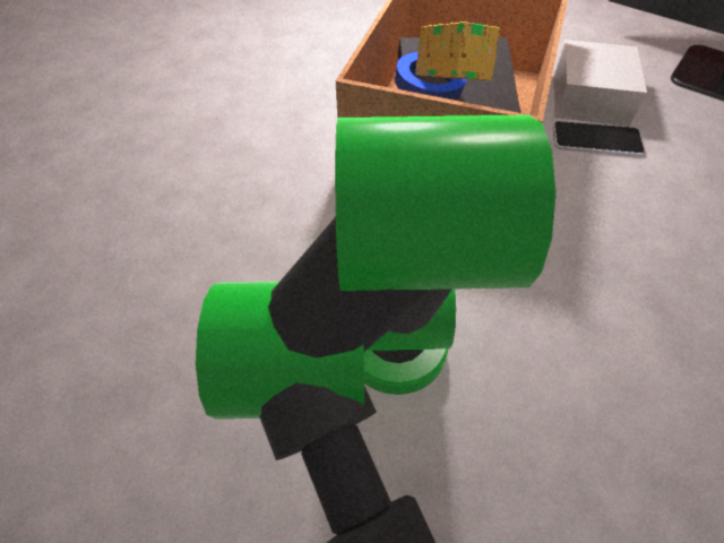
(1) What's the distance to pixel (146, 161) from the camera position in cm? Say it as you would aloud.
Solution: Eighty-eight centimetres
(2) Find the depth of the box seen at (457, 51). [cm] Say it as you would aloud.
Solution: Sixty-nine centimetres
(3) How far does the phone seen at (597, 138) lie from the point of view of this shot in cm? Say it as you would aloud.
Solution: Eighty-nine centimetres
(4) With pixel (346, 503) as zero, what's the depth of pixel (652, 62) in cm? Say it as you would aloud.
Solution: Seventy-two centimetres
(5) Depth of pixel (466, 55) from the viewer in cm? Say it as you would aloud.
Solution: Sixty-nine centimetres
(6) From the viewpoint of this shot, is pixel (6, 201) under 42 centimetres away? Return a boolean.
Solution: False
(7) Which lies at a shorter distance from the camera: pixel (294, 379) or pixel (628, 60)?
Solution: Pixel (294, 379)
